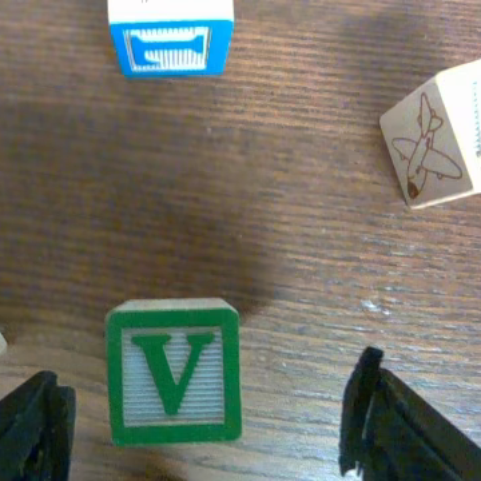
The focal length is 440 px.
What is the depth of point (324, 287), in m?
0.132
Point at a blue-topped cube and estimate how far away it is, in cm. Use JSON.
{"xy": [171, 34], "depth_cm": 11.2}
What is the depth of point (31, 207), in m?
0.133
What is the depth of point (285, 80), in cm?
13.7
